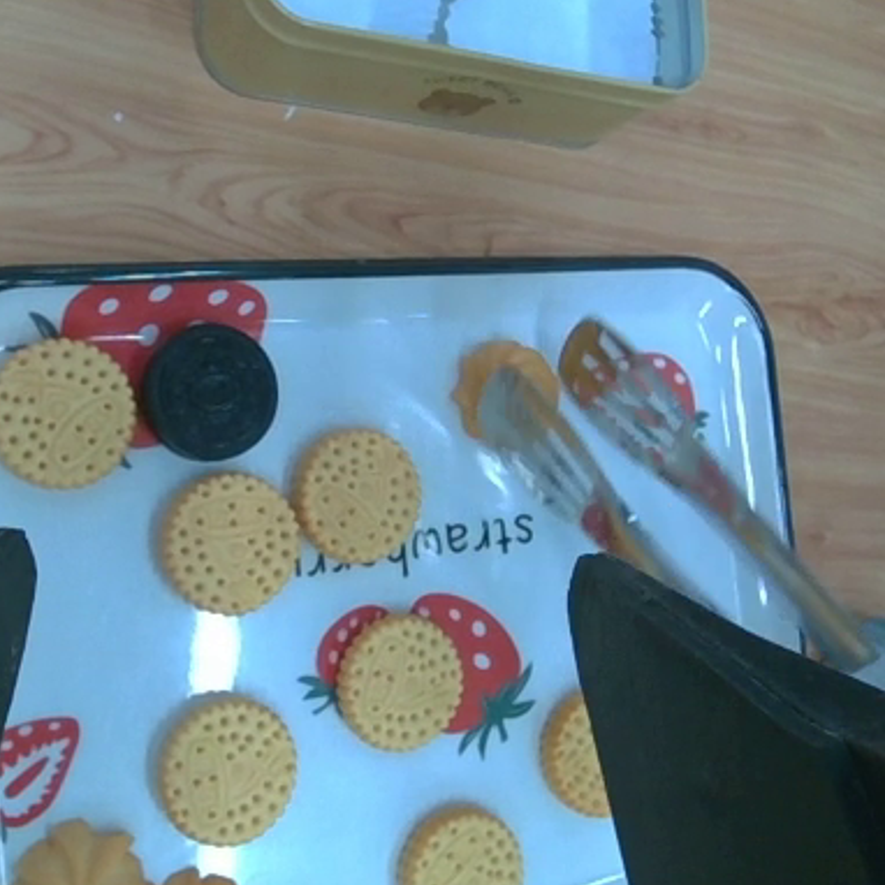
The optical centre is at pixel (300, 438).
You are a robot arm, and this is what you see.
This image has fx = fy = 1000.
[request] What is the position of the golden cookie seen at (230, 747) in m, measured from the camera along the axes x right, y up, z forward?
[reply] -0.023, -0.102, 0.330
